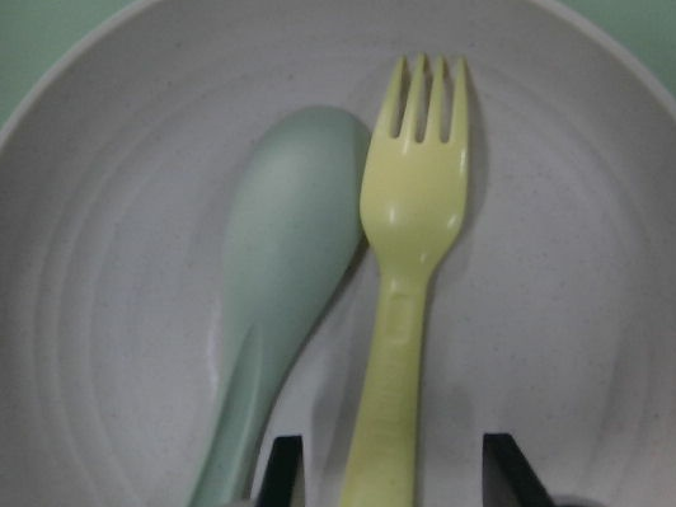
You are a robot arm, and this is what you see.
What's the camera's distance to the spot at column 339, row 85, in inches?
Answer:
6.0 inches.
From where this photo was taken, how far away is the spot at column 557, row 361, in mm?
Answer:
152 millimeters.
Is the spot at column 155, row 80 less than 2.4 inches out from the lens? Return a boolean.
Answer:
False
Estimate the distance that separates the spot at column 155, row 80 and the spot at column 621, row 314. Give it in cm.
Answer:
13.1 centimeters.
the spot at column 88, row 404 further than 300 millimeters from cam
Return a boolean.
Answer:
False
